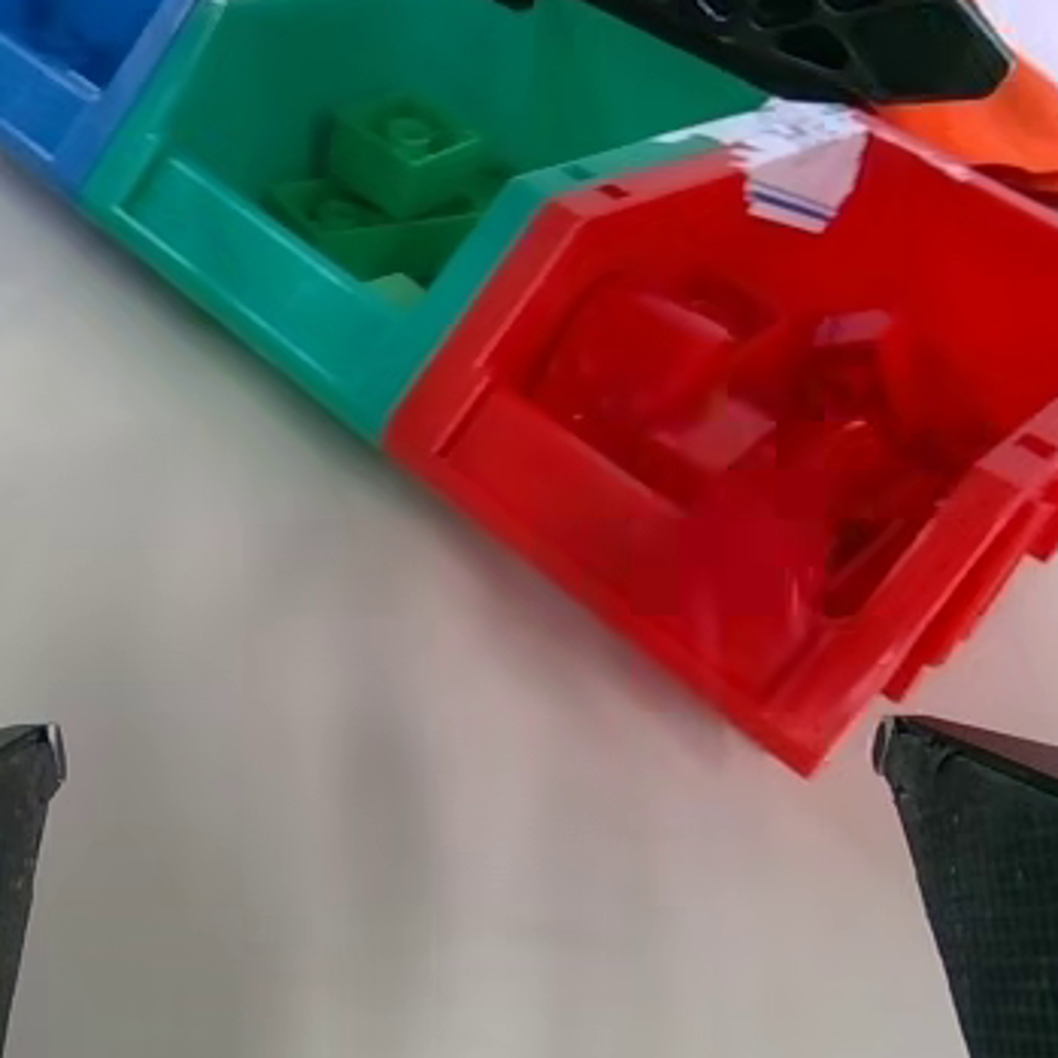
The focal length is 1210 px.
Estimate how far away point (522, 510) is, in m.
0.271
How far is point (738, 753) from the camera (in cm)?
27.1
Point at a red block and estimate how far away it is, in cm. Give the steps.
Location: (789, 450)
Edge pixels: (570, 195), (1037, 557)
Size in pixels = sqrt((1037 - 570)^2 + (557 - 195)^2) = 591 px
Real size: about 13.1 cm
Depth = focal length * real size / size in pixels = 1210 * 13.1 / 591 = 26.8 cm
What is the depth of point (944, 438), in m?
0.323
